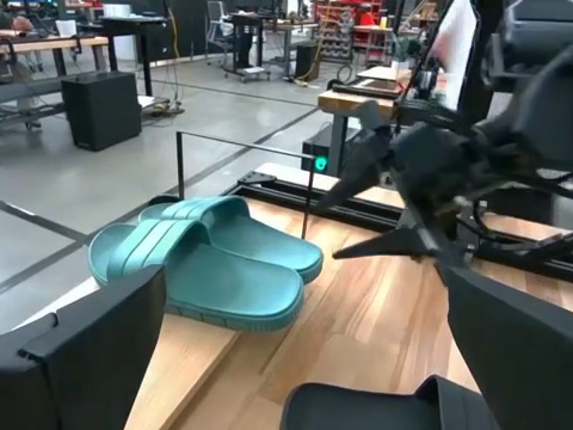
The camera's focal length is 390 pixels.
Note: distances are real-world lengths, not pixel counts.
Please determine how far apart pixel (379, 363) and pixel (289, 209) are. approx. 0.37 m
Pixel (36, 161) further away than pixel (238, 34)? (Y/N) N
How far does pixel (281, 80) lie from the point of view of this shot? approx. 6.35 m
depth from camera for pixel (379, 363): approx. 0.44 m
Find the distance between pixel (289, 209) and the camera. approx. 0.75 m
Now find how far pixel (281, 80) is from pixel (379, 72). approx. 4.39 m
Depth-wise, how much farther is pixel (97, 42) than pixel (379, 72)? approx. 1.20 m
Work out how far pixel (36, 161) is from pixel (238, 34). approx. 3.83 m
